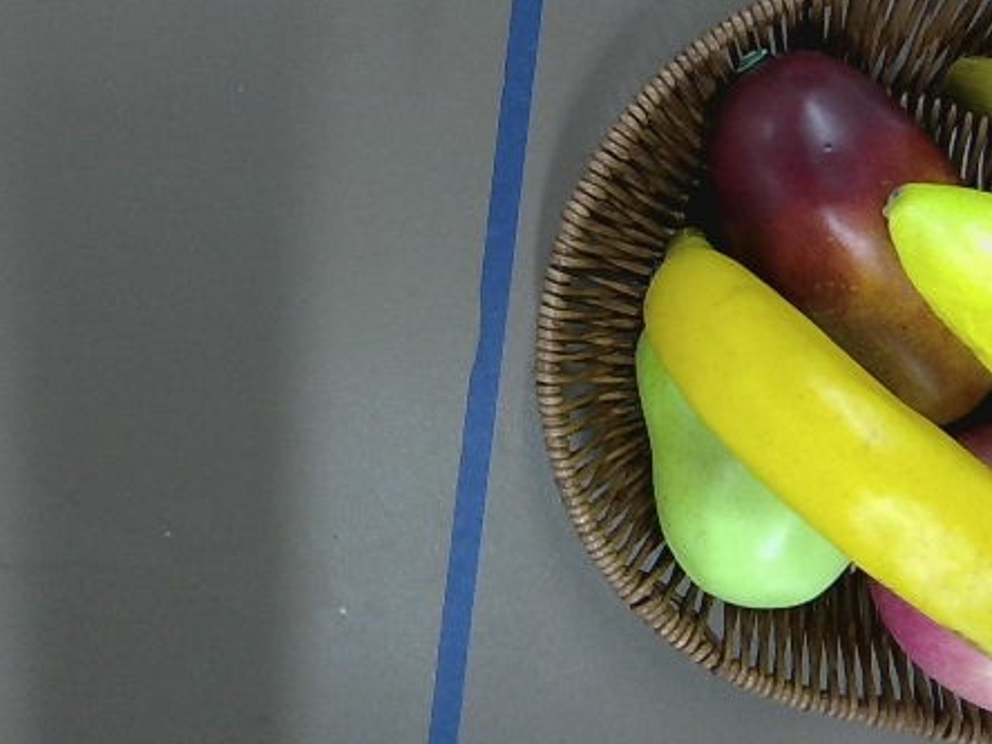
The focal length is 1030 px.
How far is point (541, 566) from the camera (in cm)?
35.3
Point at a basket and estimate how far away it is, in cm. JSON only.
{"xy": [901, 21], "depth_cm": 31.5}
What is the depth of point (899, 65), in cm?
32.9
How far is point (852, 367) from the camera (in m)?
0.253
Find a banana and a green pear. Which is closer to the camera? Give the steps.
Banana: pixel (932, 523), depth ≈ 23.7 cm
Green pear: pixel (738, 541), depth ≈ 28.8 cm
Comparison: 23.7 < 28.8
Closer to the camera: banana
